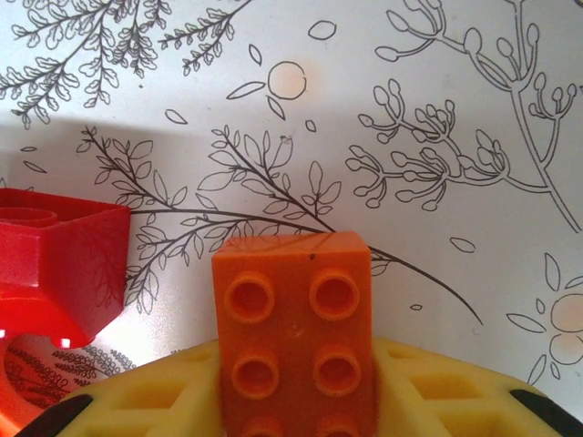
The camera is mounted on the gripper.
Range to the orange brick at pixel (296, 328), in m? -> I'd say 0.073 metres.
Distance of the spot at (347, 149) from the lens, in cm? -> 8.6 centimetres or so.
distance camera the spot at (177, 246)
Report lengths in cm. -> Estimated at 9.0 centimetres.
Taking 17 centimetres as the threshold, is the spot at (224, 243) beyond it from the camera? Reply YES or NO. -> NO
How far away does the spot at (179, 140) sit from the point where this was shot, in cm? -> Somewhere near 8.6 centimetres.
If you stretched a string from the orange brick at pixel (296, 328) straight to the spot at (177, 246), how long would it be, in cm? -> Around 3.8 centimetres.
